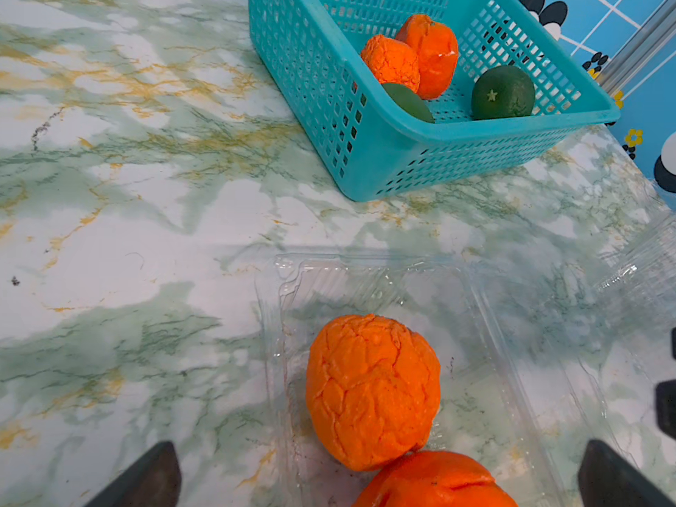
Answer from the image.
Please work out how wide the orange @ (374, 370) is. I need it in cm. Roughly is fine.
6 centimetres.

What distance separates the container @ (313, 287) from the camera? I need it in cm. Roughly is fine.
27 centimetres.

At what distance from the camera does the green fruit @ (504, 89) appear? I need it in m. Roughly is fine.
0.46 metres.

